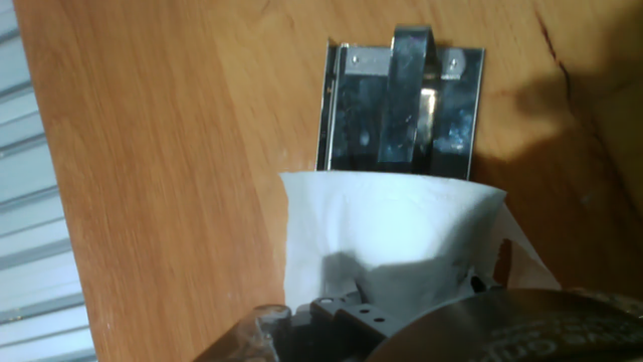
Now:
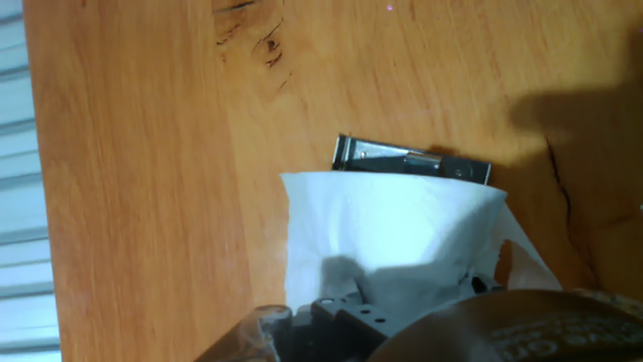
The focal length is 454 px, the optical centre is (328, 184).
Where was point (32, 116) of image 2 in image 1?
[29, 77]
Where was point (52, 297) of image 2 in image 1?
[71, 251]
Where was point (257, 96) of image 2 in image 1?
[243, 20]
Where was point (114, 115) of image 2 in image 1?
[106, 63]
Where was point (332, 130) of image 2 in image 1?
[320, 39]
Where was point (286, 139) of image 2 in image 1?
[277, 59]
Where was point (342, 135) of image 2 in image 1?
[331, 42]
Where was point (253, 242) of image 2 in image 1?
[258, 167]
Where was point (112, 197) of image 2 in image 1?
[115, 144]
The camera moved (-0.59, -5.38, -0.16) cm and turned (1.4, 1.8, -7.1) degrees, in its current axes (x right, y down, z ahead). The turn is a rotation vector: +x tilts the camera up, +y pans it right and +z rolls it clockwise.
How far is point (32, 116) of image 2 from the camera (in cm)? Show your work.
Match in image 1: (29, 77)
Lens distortion: small
Without the rotation = (29, 77) rotated by (-1.4, -1.8, 7.1) degrees = (25, 49)
Disparity in y = 49 - 116 = -67 px
Pixels from centre = 49 - 184 = -135 px
Depth = (focal length · move down - pixels from centre · move ahead) / disparity = (454 · (-5.38) - (-135) · (-0.16)) / (-67) = (-2442.52 - 21.6) / (-67) = -2464.12 / (-67) = 36.8 cm
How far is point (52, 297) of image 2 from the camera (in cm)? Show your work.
Match in image 1: (71, 251)
Lens distortion: small
Without the rotation = (71, 251) rotated by (-1.4, -1.8, 7.1) degrees = (44, 230)
Disparity in y = 230 - 297 = -67 px
Pixels from centre = 230 - 184 = 46 px
Depth = (focal length · move down - pixels from centre · move ahead) / disparity = (454 · (-5.38) - 46 · (-0.16)) / (-67) = (-2442.52 - (-7.36)) / (-67) = -2435.16 / (-67) = 36.3 cm
